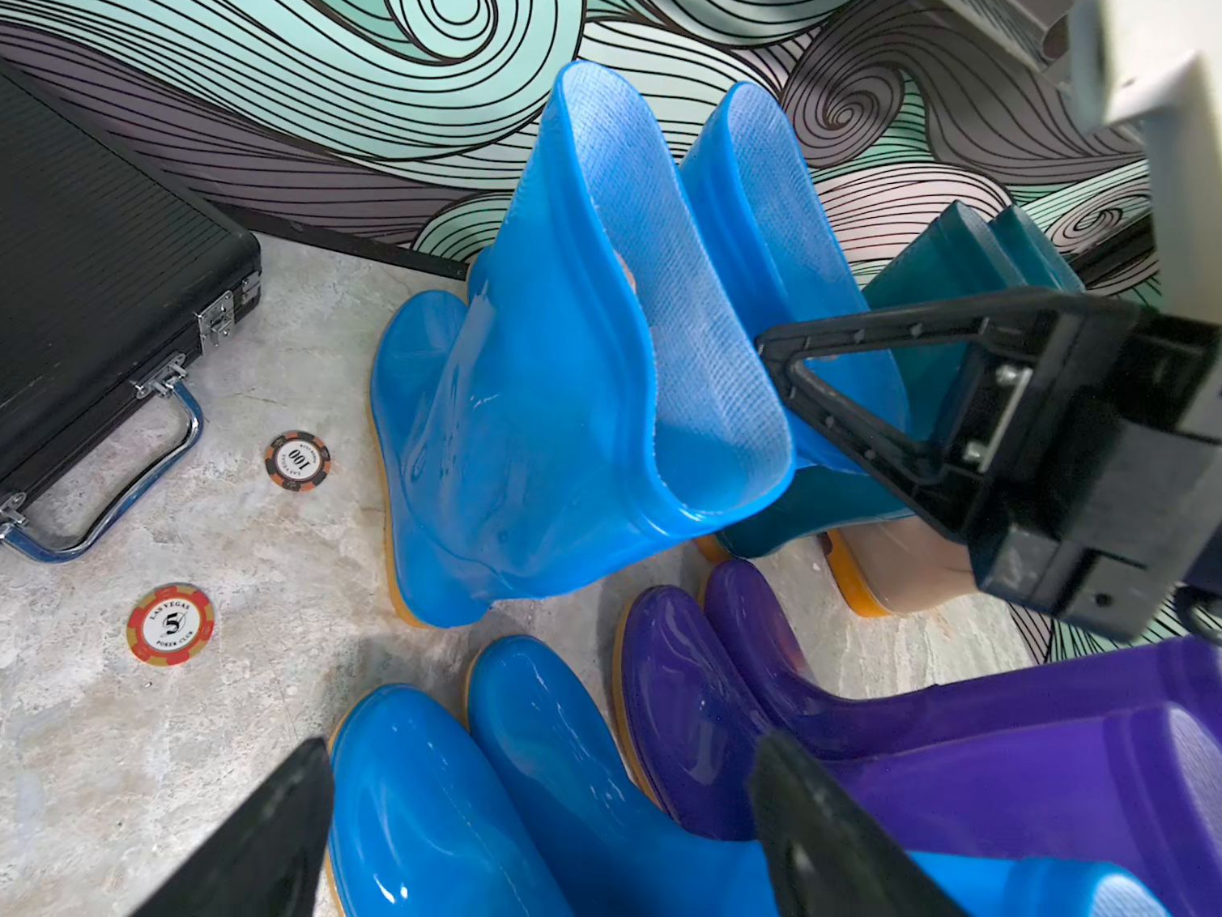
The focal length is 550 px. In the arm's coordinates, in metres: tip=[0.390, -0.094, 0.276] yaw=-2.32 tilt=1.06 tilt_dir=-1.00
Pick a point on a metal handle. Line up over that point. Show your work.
Metal handle: at (2, 526)
Where the gripper would land: (363, 776)
Gap right in the image ≈ -0.184 m
Gap up in the image ≈ 0.098 m
Image right, in the arm's axes = (cos(yaw), sin(yaw)) = (cos(-2.32), sin(-2.32)) = (-0.681, -0.732)
Image up, in the arm's axes = (-sin(yaw), cos(yaw)) = (0.732, -0.681)
Move = gap right × image right + gap up × image up = -0.184 × (-0.681, -0.732) + 0.098 × (0.732, -0.681) = (0.197, 0.068) m
New position = tip + move = (0.390, -0.094) + (0.197, 0.068) = (0.587, -0.026) m
Length of the move = √(0.197² + 0.068²) = 0.208 m
Lined up before the move (within 0.02 m)? 0.208 ≥ 0.02, so no
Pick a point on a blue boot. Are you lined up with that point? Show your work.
Blue boot: at (580, 419)
Where the gripper would land: (363, 776)
Gap right in the image ≈ 0.027 m
Gap up in the image ≈ 0.090 m
Image right, in the arm's axes = (cos(yaw), sin(yaw)) = (cos(-2.32), sin(-2.32)) = (-0.681, -0.732)
Image up, in the arm's axes = (-sin(yaw), cos(yaw)) = (0.732, -0.681)
Move = gap right × image right + gap up × image up = 0.027 × (-0.681, -0.732) + 0.090 × (0.732, -0.681) = (0.047, -0.081) m
New position = tip + move = (0.390, -0.094) + (0.047, -0.081) = (0.437, -0.175) m
Length of the move = √(0.047² + (-0.081)²) = 0.094 m
Lined up (within 0.02 m)? 0.094 ≥ 0.02, so no
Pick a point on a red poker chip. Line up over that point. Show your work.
Red poker chip: at (169, 631)
Where the gripper would land: (363, 776)
Gap right in the image ≈ -0.107 m
Gap up in the image ≈ 0.065 m
Image right, in the arm's axes = (cos(yaw), sin(yaw)) = (cos(-2.32), sin(-2.32)) = (-0.681, -0.732)
Image up, in the arm's axes = (-sin(yaw), cos(yaw)) = (0.732, -0.681)
Move = gap right × image right + gap up × image up = -0.107 × (-0.681, -0.732) + 0.065 × (0.732, -0.681) = (0.120, 0.034) m
New position = tip + move = (0.390, -0.094) + (0.120, 0.034) = (0.510, -0.060) m
Length of the move = √(0.120² + 0.034²) = 0.125 m
Lined up before the move (within 0.02 m)? 0.125 ≥ 0.02, so no
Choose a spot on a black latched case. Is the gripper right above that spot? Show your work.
Black latched case: at (2, 270)
Where the gripper would land: (363, 776)
Gap right in the image ≈ -0.219 m
Gap up in the image ≈ 0.211 m
Image right, in the arm's axes = (cos(yaw), sin(yaw)) = (cos(-2.32), sin(-2.32)) = (-0.681, -0.732)
Image up, in the arm's axes = (-sin(yaw), cos(yaw)) = (0.732, -0.681)
Move = gap right × image right + gap up × image up = -0.219 × (-0.681, -0.732) + 0.211 × (0.732, -0.681) = (0.304, 0.017) m
New position = tip + move = (0.390, -0.094) + (0.304, 0.017) = (0.694, -0.077) m
Length of the move = √(0.304² + 0.017²) = 0.304 m
Lined up (within 0.02 m)? 0.304 ≥ 0.02, so no
